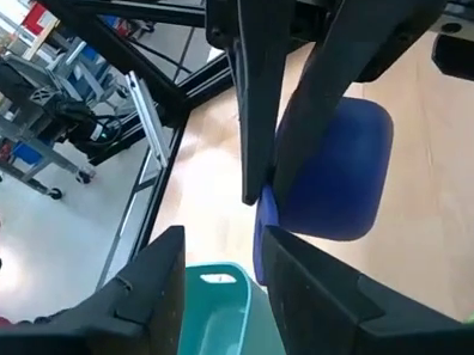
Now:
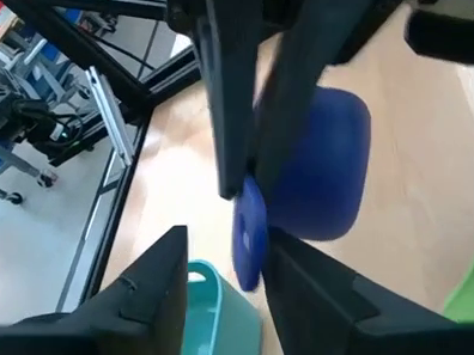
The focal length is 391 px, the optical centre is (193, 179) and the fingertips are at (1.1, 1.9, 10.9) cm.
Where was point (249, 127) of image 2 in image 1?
[270, 139]
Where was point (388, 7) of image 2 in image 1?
[408, 39]
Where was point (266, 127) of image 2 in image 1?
[286, 139]
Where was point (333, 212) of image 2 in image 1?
[349, 215]
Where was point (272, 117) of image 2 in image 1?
[292, 131]
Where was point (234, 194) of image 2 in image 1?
[254, 200]
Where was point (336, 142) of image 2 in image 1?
[357, 152]
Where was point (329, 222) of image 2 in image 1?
[346, 225]
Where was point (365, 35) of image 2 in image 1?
[388, 60]
